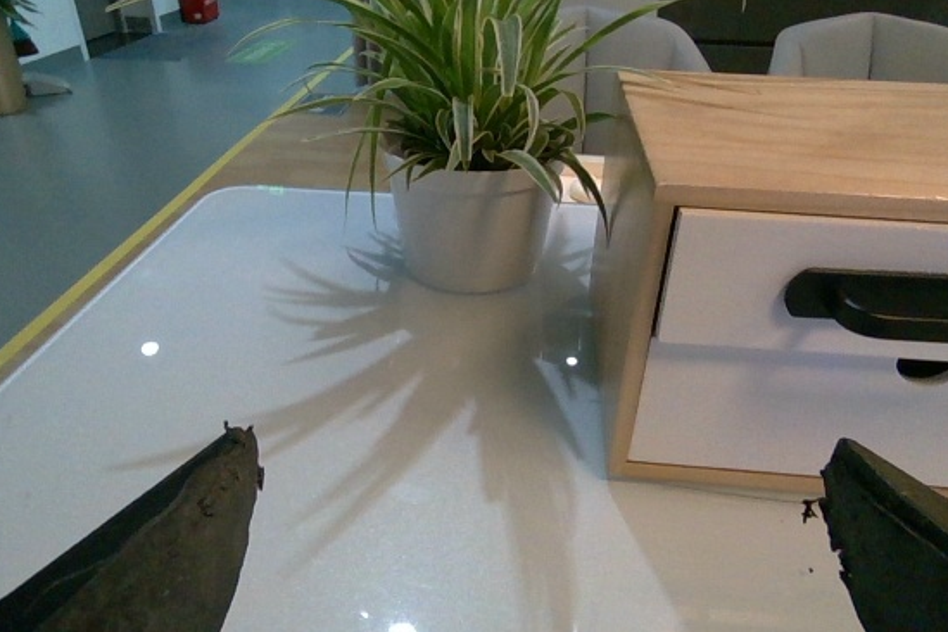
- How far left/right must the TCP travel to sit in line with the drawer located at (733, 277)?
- 12.5 centimetres to the right.
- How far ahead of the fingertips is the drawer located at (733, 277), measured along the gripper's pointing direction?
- Approx. 23.6 centimetres.
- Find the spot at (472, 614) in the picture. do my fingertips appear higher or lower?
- Higher.
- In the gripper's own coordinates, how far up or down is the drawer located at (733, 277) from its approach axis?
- 9.1 centimetres down.
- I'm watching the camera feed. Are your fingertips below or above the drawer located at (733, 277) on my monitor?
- Below.
